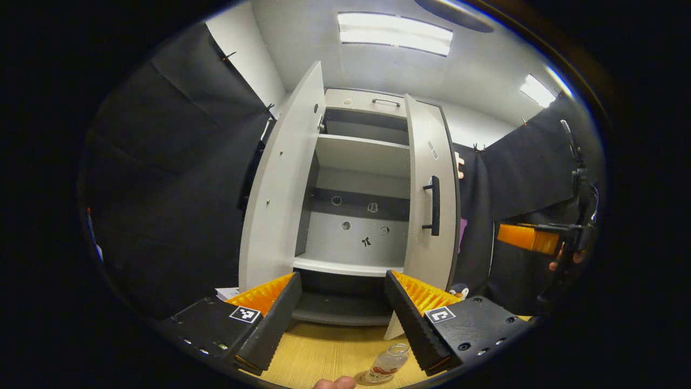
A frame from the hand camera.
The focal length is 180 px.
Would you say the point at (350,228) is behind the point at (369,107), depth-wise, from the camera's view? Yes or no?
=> yes
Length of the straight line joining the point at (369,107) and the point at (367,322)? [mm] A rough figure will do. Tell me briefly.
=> Somewhere around 809 millimetres.
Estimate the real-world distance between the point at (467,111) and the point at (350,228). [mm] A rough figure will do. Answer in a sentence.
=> It comes to 2518 millimetres.
